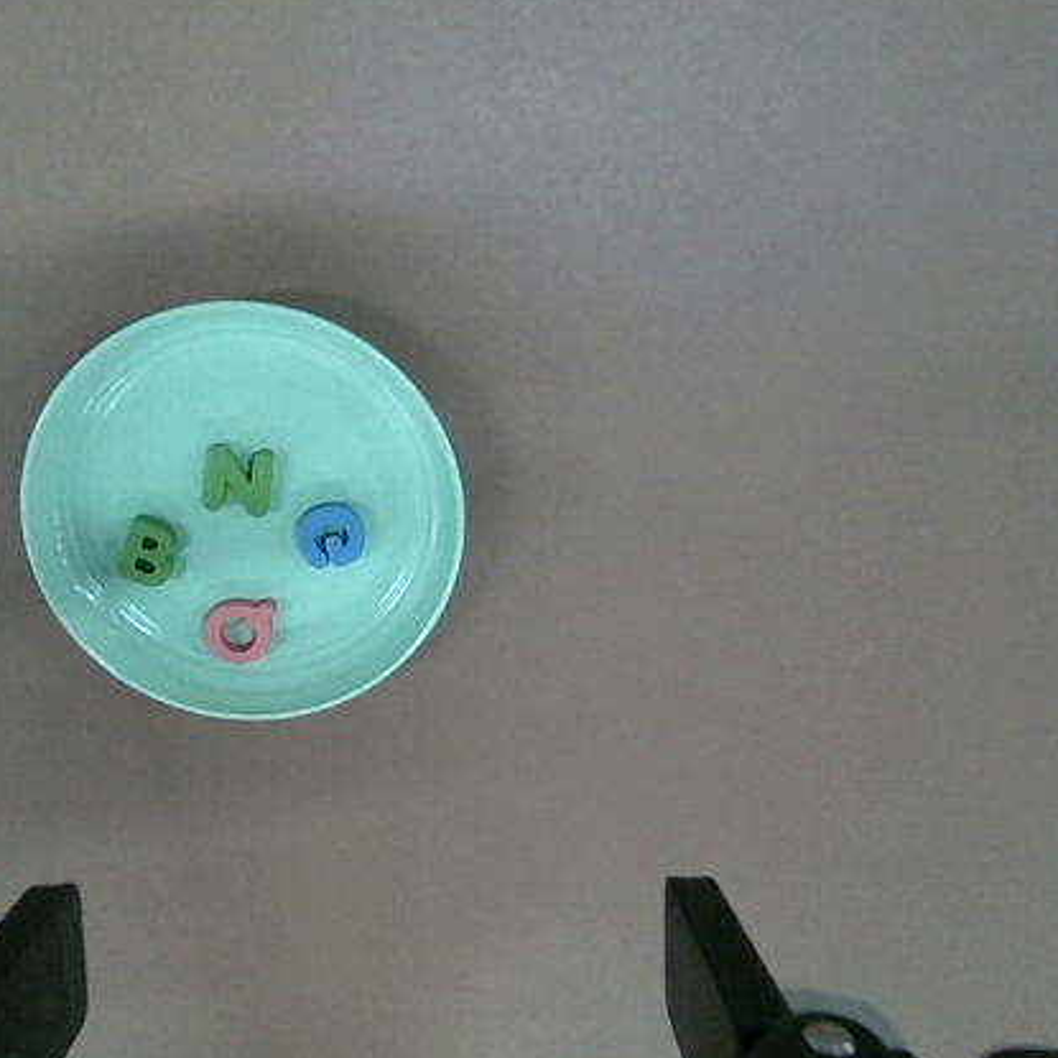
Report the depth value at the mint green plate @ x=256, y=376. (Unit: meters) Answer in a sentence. The depth of the mint green plate @ x=256, y=376 is 0.442 m.
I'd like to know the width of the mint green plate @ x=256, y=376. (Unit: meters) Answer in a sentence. The estimated width of the mint green plate @ x=256, y=376 is 0.198 m.
